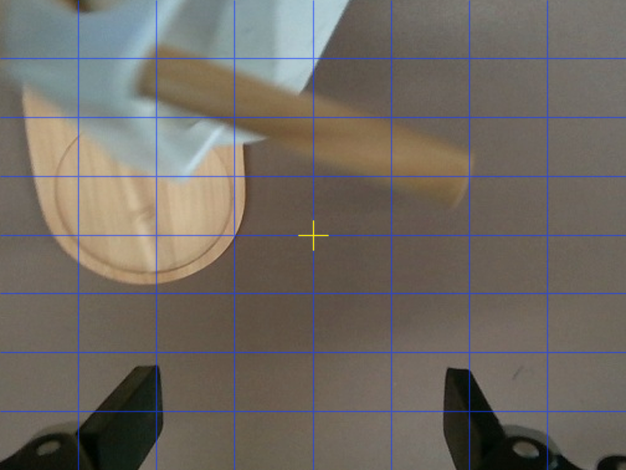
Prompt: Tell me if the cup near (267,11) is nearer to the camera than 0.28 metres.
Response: Yes.

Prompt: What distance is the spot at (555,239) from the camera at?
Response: About 0.459 metres.

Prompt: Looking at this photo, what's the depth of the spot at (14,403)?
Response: About 0.400 metres.

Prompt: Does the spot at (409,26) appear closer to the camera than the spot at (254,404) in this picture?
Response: Yes.

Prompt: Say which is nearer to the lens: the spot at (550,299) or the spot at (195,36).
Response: The spot at (195,36).

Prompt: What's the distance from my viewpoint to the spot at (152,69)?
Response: About 0.087 metres.

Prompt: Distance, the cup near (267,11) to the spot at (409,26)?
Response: About 0.241 metres.

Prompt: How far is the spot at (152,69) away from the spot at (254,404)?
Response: About 0.415 metres.

